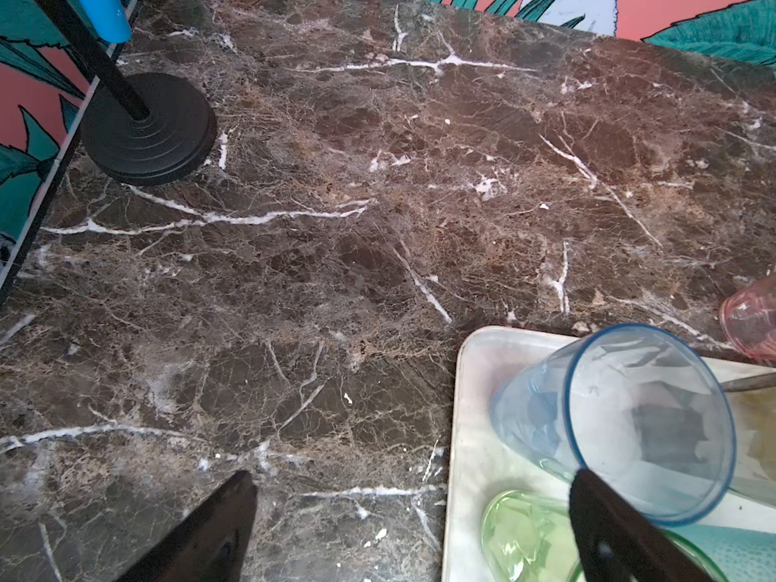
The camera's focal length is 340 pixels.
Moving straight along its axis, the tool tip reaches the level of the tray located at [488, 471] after twelve centimetres.
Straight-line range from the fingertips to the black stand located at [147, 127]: thirty-seven centimetres.
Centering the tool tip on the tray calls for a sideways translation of six centimetres right.
